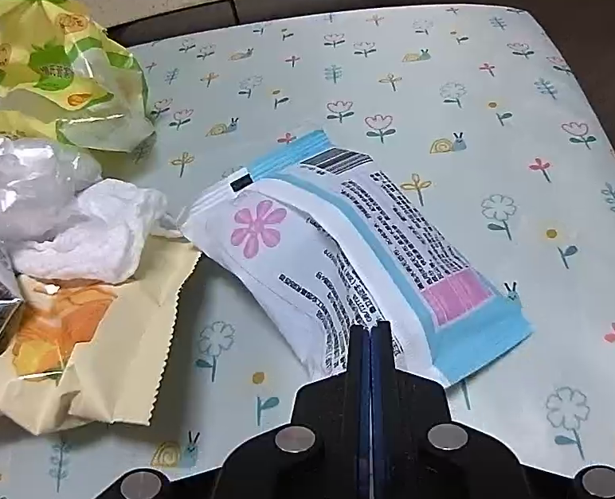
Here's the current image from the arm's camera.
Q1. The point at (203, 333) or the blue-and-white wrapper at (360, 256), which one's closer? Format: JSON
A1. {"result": "blue-and-white wrapper at (360, 256)"}

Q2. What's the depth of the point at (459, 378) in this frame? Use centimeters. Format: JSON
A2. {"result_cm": 16.0}

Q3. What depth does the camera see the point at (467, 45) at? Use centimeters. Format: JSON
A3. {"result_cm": 30.6}

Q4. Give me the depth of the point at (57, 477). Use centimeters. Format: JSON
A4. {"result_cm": 17.1}

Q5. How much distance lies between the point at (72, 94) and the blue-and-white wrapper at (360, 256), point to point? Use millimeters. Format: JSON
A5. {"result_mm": 216}

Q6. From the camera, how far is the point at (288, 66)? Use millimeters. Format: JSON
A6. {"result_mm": 329}

